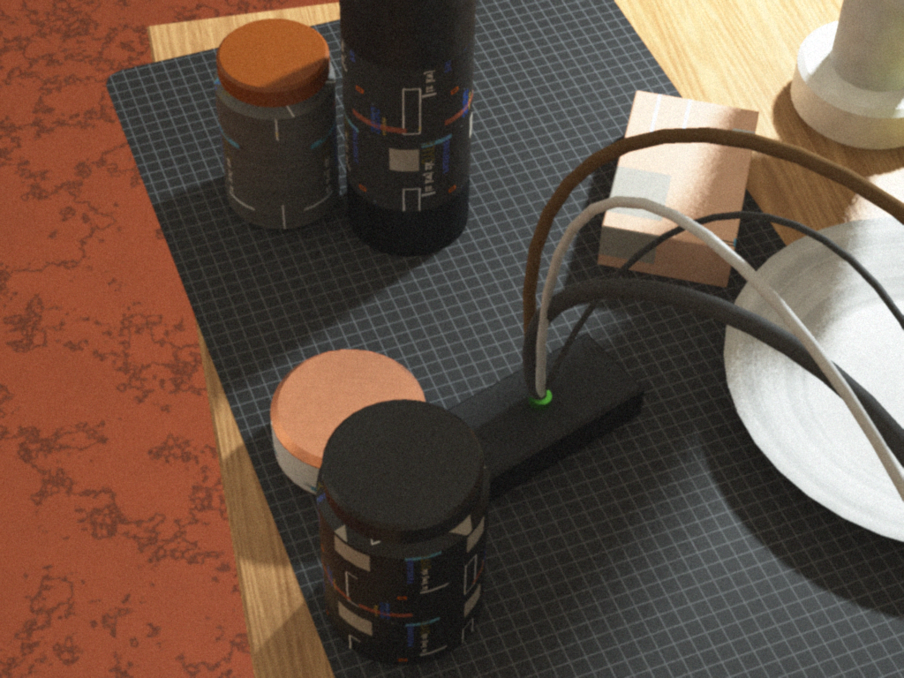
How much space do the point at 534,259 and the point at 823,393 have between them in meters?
0.20

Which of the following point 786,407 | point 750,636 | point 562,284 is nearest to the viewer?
point 750,636

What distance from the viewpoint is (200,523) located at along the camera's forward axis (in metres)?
1.89

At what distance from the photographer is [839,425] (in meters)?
0.98

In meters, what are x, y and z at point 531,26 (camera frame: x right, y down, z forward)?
(0.055, -0.219, 1.205)

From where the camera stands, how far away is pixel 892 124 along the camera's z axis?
110.9 cm

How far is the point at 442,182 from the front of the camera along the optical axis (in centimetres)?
102.0

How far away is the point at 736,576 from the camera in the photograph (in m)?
0.92

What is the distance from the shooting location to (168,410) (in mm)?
1990

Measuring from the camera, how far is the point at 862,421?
2.331ft

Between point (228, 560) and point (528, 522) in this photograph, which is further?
point (228, 560)

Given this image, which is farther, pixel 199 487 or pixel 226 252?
pixel 199 487

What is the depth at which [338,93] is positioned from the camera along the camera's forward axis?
1.16 metres

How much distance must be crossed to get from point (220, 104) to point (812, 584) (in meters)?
0.43

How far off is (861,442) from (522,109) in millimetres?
333

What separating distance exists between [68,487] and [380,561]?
1186 mm

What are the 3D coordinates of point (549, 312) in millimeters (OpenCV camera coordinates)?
(51, -14, 898)
